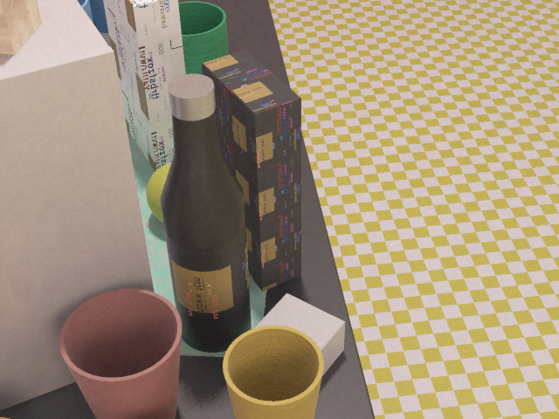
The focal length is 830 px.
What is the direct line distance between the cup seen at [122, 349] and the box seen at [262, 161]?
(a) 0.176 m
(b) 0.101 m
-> (a) 0.176 m
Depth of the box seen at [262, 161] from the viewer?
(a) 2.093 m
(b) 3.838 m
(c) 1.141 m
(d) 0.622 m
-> (d) 0.622 m
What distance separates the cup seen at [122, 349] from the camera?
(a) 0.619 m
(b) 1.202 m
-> (a) 0.619 m
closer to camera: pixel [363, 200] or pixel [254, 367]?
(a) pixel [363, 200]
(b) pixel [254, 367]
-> (b) pixel [254, 367]
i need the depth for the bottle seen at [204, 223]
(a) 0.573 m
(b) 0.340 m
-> (a) 0.573 m
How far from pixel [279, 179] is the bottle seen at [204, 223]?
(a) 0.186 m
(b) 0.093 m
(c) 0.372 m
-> (b) 0.093 m
